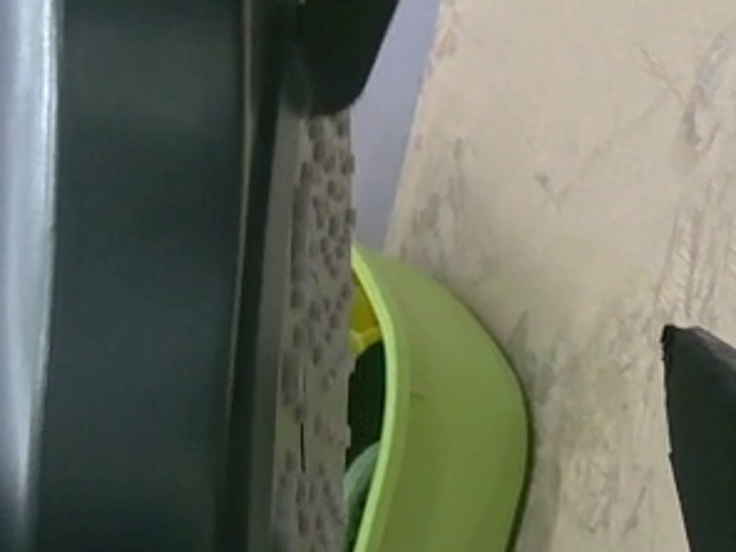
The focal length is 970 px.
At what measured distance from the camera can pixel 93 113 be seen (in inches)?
2.58

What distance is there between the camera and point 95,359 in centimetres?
7.1

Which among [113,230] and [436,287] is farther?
[436,287]

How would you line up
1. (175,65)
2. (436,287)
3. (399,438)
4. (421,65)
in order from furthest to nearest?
(421,65), (436,287), (399,438), (175,65)

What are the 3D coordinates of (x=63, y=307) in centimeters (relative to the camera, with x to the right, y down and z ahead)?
(-2.1, 0.2, 7.0)

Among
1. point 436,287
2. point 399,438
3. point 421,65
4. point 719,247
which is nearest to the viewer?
point 719,247

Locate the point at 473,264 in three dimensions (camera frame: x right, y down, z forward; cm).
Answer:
(6.0, -0.7, 54.9)

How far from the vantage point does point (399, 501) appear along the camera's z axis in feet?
1.316

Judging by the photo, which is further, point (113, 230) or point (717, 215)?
point (717, 215)

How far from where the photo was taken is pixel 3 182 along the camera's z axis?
70 millimetres

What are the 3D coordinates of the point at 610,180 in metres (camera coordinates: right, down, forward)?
(0.107, -0.042, 0.419)

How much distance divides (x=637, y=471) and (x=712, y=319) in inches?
2.67

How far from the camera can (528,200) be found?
49.5 cm

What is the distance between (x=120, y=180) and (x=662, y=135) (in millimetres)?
350

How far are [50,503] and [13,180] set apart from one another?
25 millimetres

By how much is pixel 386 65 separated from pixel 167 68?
2.119ft

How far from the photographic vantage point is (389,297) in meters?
0.443

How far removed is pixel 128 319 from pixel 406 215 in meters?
0.610

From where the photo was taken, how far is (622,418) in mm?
380

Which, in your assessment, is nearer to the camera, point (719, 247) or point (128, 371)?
point (128, 371)

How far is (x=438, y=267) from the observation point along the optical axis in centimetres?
60.0

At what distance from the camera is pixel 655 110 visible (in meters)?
0.394
